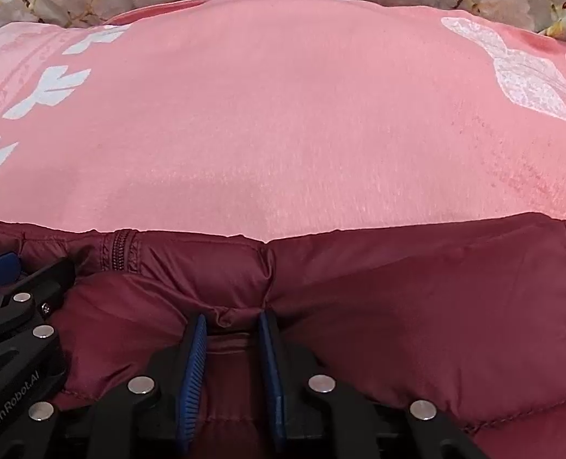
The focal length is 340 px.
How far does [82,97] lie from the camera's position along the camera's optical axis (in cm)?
28.8

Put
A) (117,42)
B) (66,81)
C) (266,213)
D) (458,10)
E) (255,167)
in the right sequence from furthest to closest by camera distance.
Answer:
(458,10), (117,42), (66,81), (255,167), (266,213)

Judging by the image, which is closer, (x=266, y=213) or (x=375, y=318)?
(x=375, y=318)

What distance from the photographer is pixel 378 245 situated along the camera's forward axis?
0.136 m

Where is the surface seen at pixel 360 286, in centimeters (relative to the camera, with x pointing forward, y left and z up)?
(12.3, -3.0, -2.1)

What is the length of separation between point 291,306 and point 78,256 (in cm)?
9.7

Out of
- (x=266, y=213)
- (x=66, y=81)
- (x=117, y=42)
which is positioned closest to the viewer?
(x=266, y=213)

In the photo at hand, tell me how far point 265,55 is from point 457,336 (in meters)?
0.295

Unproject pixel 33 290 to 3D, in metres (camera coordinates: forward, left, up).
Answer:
(0.102, 0.096, -0.024)

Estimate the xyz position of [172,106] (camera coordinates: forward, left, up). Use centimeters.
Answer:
(25.5, 8.9, 10.4)

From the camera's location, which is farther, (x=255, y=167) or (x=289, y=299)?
(x=255, y=167)

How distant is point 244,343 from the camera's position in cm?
11.2

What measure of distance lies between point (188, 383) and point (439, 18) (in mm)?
567

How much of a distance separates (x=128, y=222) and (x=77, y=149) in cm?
11.1

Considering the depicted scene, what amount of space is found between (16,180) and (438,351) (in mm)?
294

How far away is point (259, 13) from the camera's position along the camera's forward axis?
1.187ft

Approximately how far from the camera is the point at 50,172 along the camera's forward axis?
0.680 feet

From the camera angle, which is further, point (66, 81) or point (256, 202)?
point (66, 81)

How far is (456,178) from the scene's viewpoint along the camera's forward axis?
0.621 feet

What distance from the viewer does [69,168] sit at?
20.8 centimetres

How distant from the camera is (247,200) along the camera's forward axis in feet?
0.593

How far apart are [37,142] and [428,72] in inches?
14.76

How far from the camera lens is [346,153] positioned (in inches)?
8.10
